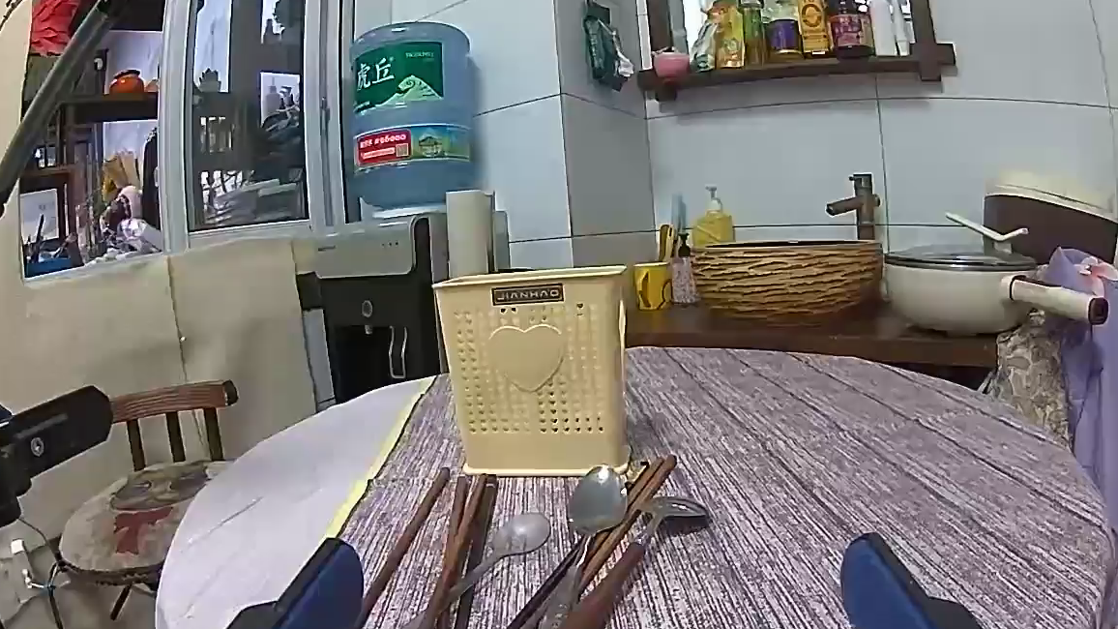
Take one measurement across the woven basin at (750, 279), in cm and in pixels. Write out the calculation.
Real span: about 13.6 cm
Edges: (786, 242), (788, 322)
Span in pixels = sqrt((788 - 786)^2 + (322 - 242)^2) = 80 px
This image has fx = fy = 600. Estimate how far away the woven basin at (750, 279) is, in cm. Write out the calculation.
Depth = focal length * real span / span in pixels = 600 * 13.6 / 80 = 102.0 cm
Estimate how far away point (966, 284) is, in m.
0.766
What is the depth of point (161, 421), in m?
0.818
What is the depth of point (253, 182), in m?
1.091
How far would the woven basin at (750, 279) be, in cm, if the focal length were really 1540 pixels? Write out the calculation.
Depth = focal length * real span / span in pixels = 1540 * 13.6 / 80 = 261.8 cm
